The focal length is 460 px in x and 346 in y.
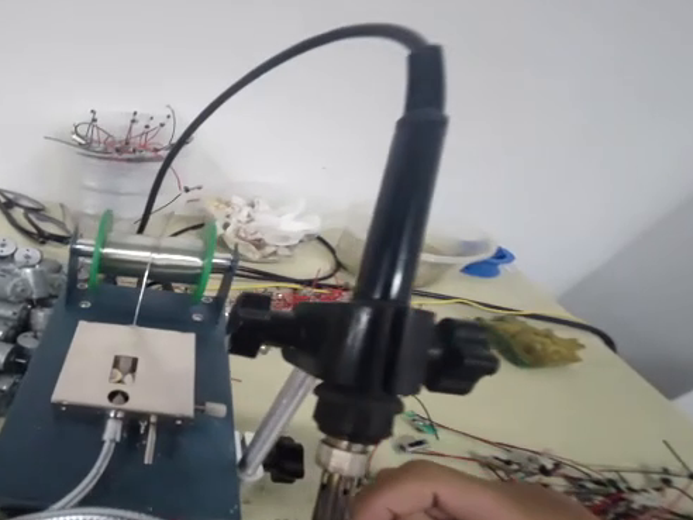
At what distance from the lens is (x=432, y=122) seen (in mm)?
157

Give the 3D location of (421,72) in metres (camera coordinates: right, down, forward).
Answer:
(0.018, -0.071, 0.161)

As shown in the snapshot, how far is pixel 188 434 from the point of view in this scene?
0.20 m

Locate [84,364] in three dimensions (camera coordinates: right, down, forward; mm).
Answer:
(-115, 66, 189)

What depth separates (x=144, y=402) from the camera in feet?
0.60

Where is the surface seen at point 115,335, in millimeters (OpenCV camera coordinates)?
(-110, 51, 213)

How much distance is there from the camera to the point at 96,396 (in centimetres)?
17.7

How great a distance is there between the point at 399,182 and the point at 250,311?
6.6 centimetres

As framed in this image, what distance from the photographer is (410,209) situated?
15.0cm

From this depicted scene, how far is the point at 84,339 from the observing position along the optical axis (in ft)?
0.66

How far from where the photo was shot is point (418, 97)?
15.9 centimetres

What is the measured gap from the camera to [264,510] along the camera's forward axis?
25.1 cm

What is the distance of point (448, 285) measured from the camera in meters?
0.56

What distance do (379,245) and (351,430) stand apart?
0.221 feet
